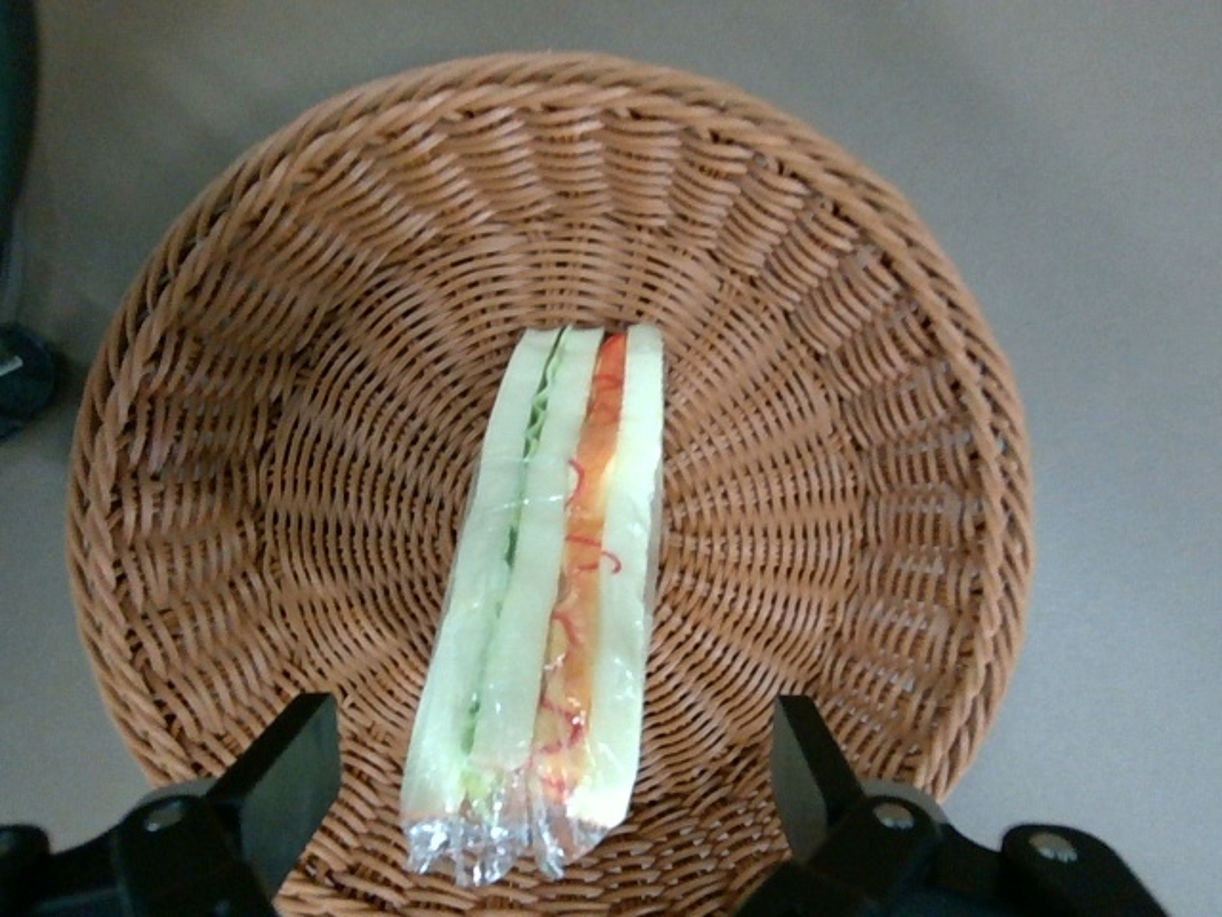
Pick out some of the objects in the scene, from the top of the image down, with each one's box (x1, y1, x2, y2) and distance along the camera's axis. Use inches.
1. brown wicker basket: [69, 55, 1031, 915], 10.2 in
2. wrapped sandwich: [401, 327, 663, 885], 6.3 in

